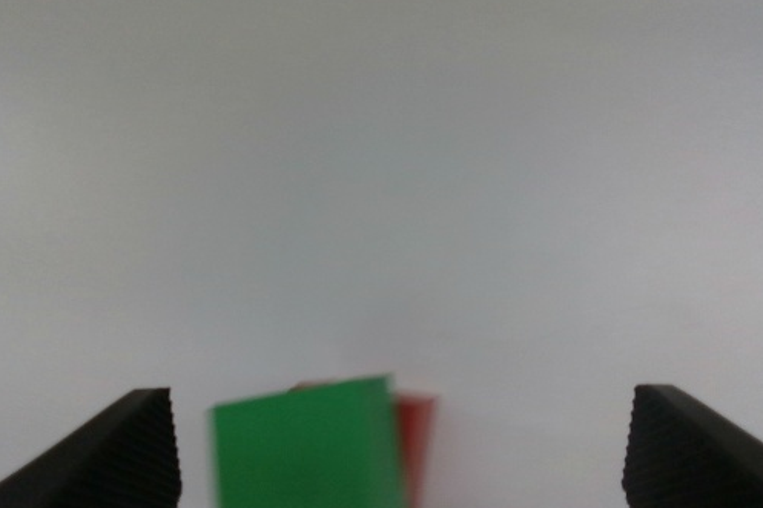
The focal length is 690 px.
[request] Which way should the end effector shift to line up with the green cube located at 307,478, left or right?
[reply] Left.
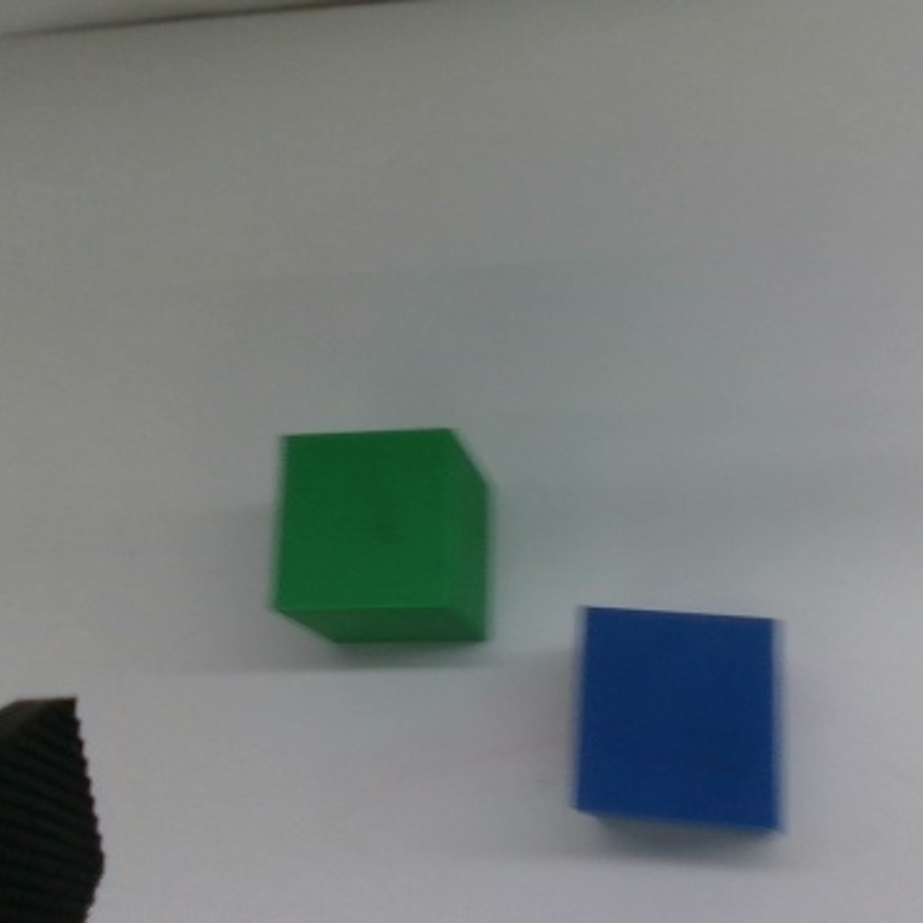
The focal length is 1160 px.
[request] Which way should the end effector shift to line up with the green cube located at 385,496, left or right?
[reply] Left.
